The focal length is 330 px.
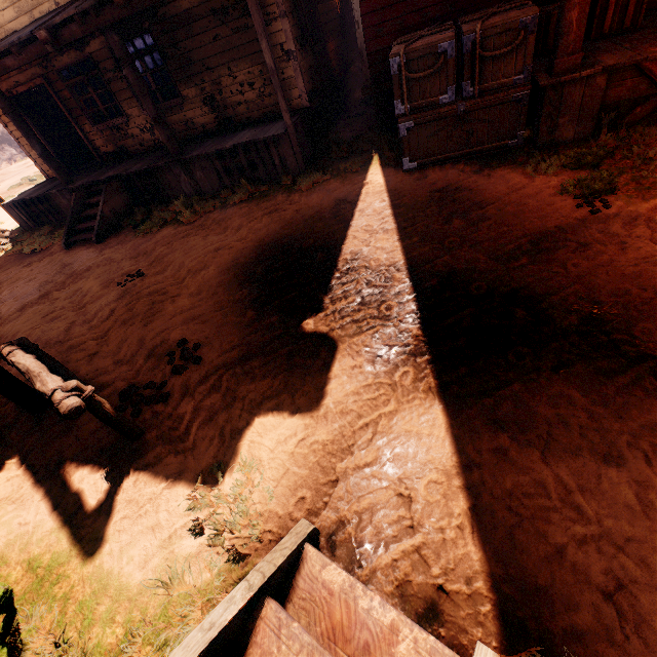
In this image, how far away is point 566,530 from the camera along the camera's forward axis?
1956 mm

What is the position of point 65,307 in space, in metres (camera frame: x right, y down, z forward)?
(-4.88, -0.39, 6.08)

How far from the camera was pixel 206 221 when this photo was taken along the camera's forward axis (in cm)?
725

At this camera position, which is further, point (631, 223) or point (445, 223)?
point (445, 223)

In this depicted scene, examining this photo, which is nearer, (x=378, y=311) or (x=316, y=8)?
(x=378, y=311)

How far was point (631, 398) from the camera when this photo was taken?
93.7 inches

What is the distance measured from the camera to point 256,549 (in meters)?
2.34

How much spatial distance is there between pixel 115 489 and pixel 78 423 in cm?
124

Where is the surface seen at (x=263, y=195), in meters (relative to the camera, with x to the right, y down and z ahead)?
(-1.48, -3.01, 7.45)

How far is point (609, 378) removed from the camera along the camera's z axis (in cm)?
253

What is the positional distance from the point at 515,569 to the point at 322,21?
1259cm

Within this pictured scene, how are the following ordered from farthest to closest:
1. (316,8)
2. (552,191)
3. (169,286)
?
(316,8)
(169,286)
(552,191)

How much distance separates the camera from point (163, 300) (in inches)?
207

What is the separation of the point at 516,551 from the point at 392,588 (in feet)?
2.54

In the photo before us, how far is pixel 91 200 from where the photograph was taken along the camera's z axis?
870 centimetres

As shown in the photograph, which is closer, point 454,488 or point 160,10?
point 454,488

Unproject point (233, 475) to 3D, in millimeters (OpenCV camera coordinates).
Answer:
(-807, 1252, 2793)

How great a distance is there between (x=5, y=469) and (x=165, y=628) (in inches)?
114

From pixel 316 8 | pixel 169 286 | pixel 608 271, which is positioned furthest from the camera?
pixel 316 8

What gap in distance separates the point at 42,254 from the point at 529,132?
1165 centimetres

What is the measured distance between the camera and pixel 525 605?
1.79m

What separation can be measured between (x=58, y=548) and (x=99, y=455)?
83 centimetres

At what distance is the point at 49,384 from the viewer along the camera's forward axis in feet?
9.42
